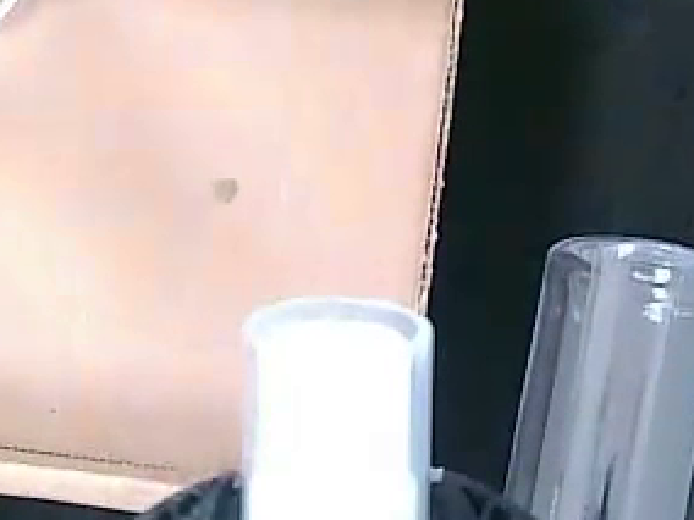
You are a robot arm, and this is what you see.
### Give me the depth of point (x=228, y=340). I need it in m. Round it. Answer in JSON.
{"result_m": 0.26}

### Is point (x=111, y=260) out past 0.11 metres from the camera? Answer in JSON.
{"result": true}

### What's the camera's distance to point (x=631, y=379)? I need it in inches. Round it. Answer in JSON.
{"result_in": 9}

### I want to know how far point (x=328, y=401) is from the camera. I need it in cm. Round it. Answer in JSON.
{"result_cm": 12}

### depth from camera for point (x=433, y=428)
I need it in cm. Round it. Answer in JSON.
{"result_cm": 26}

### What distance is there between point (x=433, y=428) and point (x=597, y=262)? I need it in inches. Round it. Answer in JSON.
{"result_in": 2}

